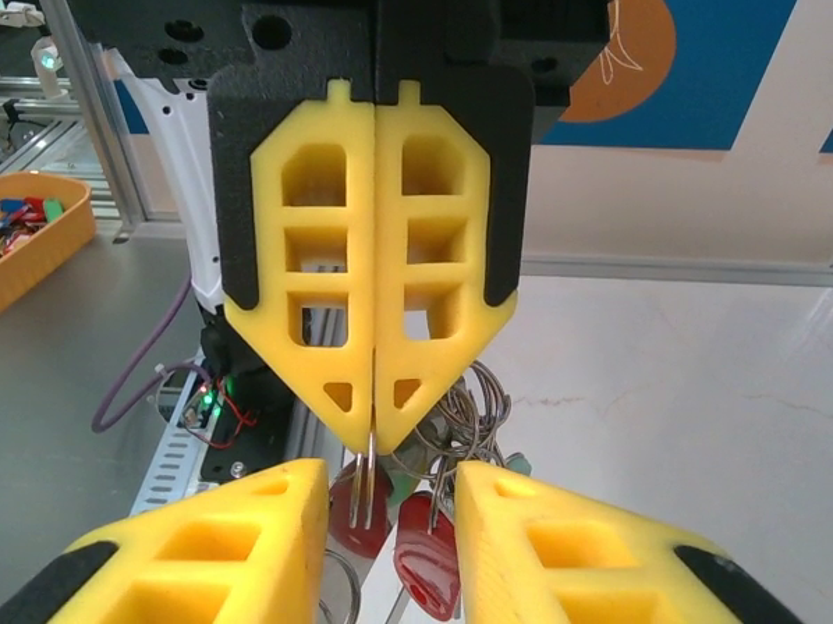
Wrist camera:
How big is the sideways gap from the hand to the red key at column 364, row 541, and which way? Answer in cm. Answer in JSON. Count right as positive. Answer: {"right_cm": -0.5}
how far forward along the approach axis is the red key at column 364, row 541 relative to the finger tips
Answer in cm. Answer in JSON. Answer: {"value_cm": 0.6}
